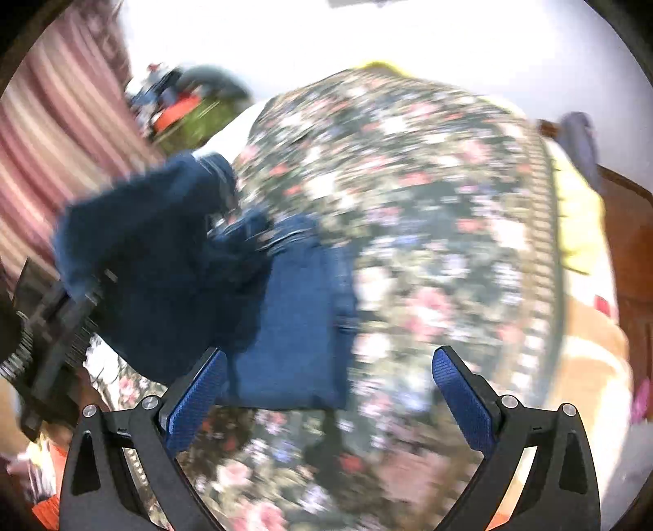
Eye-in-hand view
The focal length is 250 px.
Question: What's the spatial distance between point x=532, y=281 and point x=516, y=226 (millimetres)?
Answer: About 77 millimetres.

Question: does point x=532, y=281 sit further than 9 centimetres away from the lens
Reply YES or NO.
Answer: YES.

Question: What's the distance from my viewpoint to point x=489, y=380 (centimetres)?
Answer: About 17.9 centimetres.

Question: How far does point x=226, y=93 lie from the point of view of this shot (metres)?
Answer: About 1.204 metres.

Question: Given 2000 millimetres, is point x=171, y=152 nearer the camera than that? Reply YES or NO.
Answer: YES.

